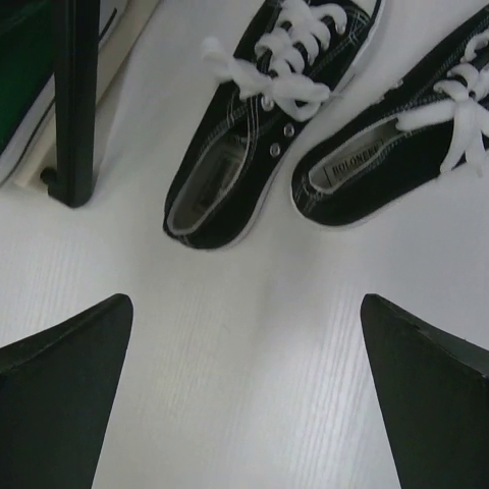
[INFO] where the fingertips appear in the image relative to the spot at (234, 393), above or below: Above
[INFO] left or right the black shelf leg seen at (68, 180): Left
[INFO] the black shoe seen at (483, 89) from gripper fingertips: 20cm
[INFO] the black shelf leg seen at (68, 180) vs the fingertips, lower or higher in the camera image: Higher
